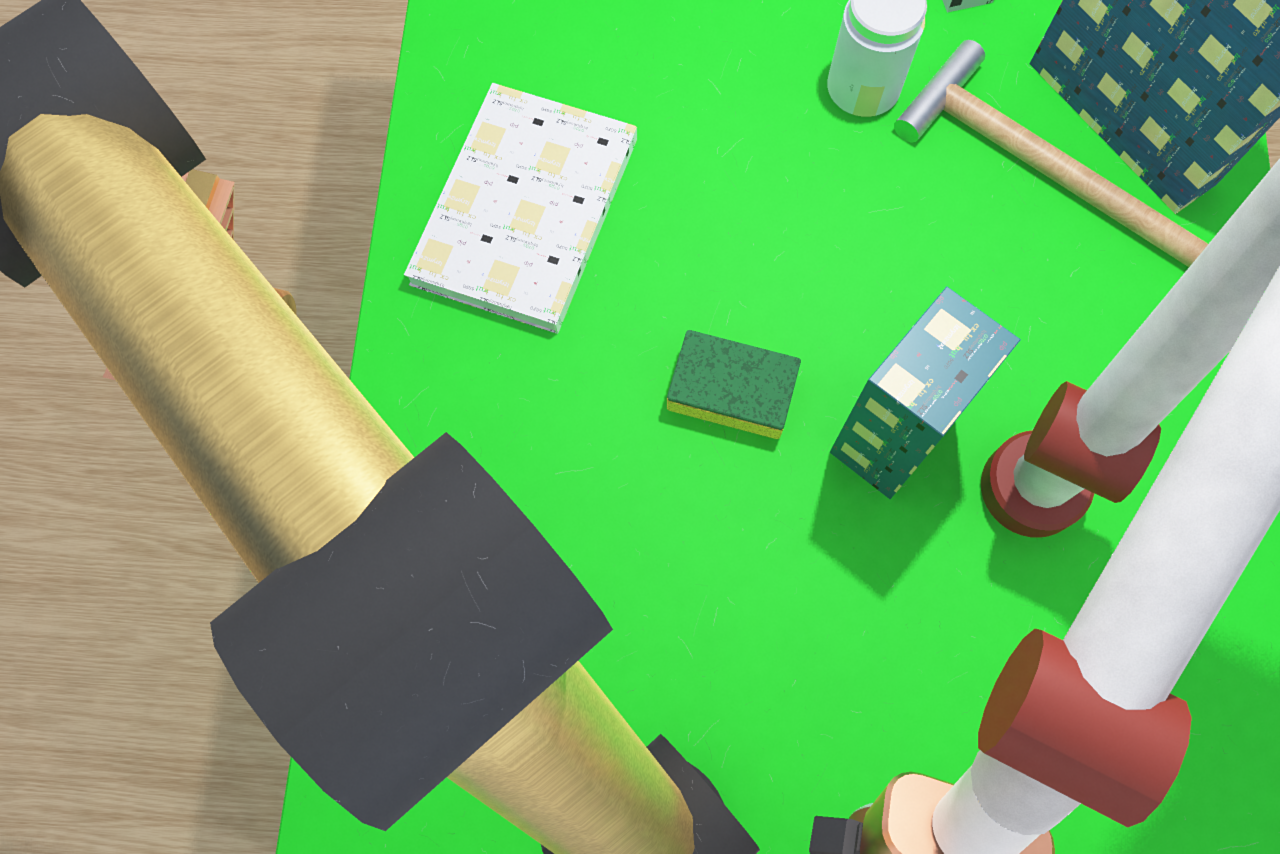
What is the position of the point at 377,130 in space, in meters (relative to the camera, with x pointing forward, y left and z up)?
(1.864, 0.445, 0.503)

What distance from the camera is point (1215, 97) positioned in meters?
0.878

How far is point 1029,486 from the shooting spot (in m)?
0.858

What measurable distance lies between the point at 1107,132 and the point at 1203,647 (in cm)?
46.5

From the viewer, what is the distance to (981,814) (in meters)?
0.554

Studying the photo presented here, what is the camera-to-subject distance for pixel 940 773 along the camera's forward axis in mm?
849

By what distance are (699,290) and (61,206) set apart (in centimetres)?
61.9

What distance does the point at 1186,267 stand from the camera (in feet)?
3.209

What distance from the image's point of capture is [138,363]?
396mm

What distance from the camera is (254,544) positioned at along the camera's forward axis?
1.199 feet

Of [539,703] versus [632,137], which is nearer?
[539,703]

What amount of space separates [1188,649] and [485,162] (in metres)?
0.722

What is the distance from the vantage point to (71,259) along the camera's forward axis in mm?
418

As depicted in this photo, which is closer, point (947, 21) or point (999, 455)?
point (999, 455)

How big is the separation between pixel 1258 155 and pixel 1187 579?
2.328 ft

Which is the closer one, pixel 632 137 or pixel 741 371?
pixel 741 371

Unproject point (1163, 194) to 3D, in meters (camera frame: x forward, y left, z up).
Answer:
(0.992, -0.472, 0.210)
